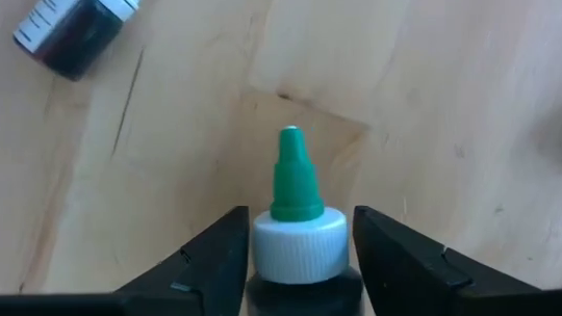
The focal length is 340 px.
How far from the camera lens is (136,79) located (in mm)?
105

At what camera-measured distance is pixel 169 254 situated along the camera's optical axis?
11.1cm

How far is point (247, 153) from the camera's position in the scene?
109 mm

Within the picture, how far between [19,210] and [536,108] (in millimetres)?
174

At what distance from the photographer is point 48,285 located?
4.31 inches

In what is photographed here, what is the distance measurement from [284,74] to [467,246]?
0.087 metres

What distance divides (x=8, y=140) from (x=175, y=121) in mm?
53

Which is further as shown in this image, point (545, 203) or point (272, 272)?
point (545, 203)

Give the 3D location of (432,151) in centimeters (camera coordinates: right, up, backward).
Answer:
(5.0, 0.2, -11.3)

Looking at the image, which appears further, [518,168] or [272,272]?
[518,168]

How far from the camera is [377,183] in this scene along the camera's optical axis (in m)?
0.113

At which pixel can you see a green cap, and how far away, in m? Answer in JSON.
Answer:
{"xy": [297, 206], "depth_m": 0.089}

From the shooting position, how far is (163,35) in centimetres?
10.4

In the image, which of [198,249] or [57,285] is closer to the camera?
[198,249]

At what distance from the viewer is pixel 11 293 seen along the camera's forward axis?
109 mm

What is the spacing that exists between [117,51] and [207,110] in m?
0.033

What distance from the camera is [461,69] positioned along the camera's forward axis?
11.1cm

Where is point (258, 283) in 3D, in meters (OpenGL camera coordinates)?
(-0.006, -0.034, -0.090)
